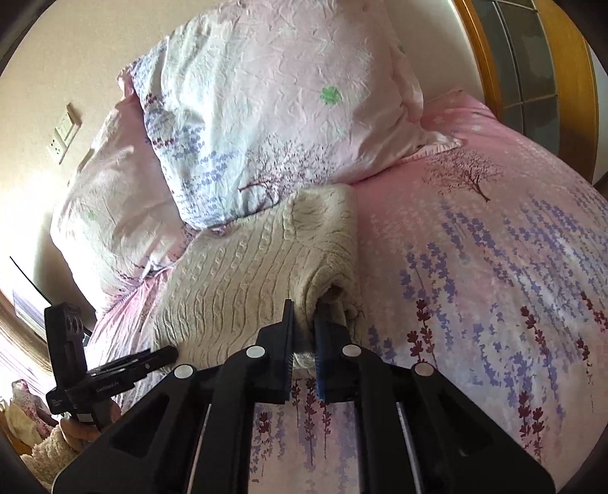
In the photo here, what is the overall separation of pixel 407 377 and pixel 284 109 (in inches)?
11.36

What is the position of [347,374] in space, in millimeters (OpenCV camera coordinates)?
(15, 44, 71)

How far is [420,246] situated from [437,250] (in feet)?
0.062

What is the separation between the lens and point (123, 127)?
29.3cm

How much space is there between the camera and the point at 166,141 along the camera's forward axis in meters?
0.294

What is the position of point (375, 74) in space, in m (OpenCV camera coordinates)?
(0.092, -0.221, 0.231)

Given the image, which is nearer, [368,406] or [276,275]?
[368,406]

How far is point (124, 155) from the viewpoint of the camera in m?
0.311

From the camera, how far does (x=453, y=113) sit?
1.058ft

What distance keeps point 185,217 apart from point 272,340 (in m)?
0.357

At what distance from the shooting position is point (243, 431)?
46mm

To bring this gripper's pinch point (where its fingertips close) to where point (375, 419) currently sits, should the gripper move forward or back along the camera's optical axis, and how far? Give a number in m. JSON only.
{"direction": "back", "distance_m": 0.082}

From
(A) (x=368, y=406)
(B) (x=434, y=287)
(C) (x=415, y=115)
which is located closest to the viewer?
(A) (x=368, y=406)

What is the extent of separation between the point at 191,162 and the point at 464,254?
14.48 inches

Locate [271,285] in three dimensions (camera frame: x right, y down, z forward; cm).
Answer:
(-2.6, 3.2, 19.1)

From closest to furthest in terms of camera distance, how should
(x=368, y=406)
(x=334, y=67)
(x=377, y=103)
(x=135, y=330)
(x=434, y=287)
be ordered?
1. (x=368, y=406)
2. (x=434, y=287)
3. (x=334, y=67)
4. (x=377, y=103)
5. (x=135, y=330)

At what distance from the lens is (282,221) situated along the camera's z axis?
9.89 inches

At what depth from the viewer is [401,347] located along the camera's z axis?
5.92 inches

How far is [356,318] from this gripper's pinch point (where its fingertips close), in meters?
0.072

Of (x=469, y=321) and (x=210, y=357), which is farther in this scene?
(x=210, y=357)

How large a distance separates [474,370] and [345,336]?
10.7 centimetres

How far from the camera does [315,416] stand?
0.142 meters

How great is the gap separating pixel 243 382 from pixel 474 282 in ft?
0.585

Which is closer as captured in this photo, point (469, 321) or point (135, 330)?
point (469, 321)

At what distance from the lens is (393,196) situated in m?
0.266

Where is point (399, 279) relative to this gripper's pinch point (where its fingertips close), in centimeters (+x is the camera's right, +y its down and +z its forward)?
(8.2, -0.8, 6.1)

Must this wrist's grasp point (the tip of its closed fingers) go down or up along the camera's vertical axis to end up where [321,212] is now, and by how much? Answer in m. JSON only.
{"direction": "up", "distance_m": 0.071}
